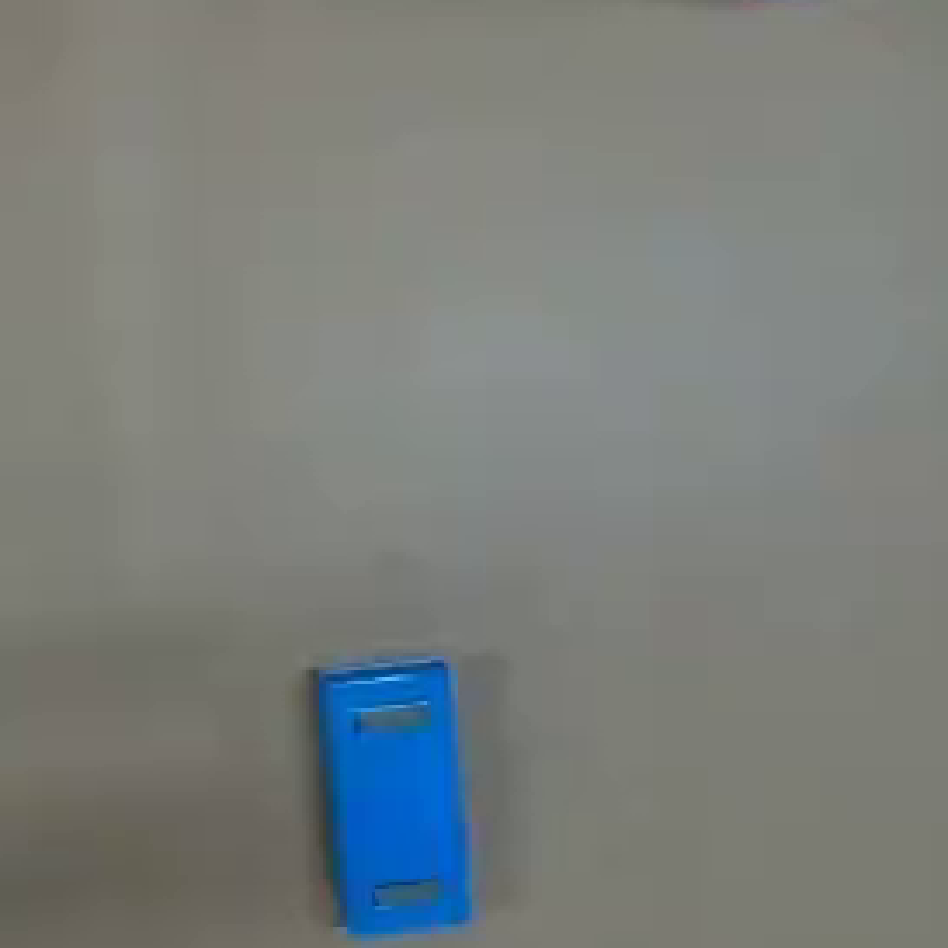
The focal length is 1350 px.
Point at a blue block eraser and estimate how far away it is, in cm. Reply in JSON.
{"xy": [383, 710], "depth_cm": 53.9}
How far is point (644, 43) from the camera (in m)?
0.558
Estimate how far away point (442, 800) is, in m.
0.541
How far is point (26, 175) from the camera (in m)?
0.563
